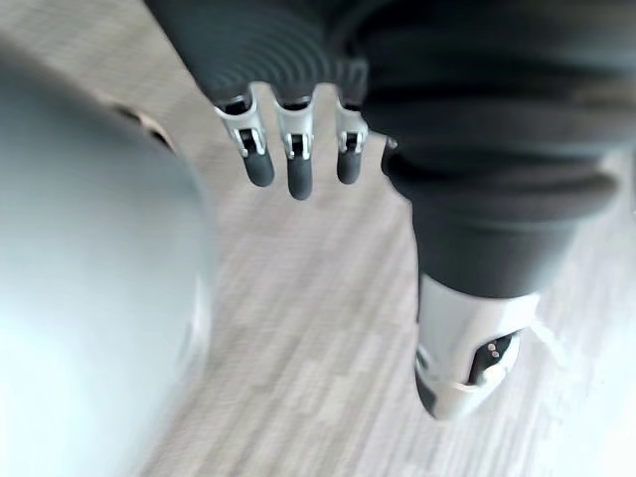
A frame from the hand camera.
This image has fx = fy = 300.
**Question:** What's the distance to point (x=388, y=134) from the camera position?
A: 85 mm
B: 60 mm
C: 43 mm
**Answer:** B

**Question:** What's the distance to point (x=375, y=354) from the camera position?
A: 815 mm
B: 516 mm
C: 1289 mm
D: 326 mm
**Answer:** A

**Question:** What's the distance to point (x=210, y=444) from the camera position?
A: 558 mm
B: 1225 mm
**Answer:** A

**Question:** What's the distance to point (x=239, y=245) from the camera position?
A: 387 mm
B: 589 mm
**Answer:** B

